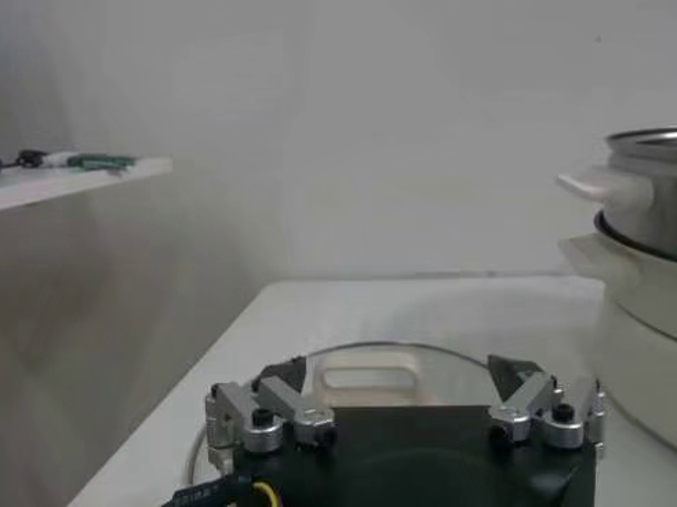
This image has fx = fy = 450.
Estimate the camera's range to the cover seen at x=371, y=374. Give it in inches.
13.8 inches.
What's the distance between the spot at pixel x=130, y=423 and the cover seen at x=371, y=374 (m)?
0.747 metres.
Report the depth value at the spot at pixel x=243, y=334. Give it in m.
0.573 metres.
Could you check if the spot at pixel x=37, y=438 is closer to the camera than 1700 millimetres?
Yes.
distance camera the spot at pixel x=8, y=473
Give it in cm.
101.5 centimetres.
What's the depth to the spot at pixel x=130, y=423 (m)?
0.911 metres.
